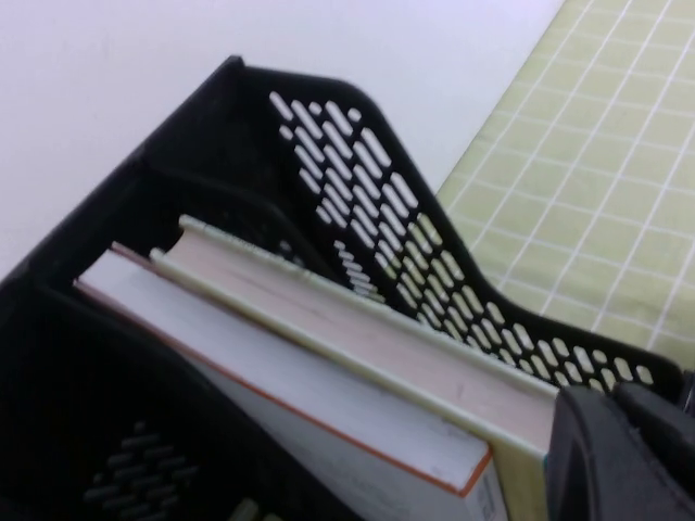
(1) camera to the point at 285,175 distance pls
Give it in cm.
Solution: about 42 cm
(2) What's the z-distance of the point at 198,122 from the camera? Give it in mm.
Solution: about 349 mm
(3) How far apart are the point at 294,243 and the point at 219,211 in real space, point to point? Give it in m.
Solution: about 0.04 m
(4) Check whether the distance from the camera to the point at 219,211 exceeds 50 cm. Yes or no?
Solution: no
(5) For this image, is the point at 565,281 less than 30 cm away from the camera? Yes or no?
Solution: no
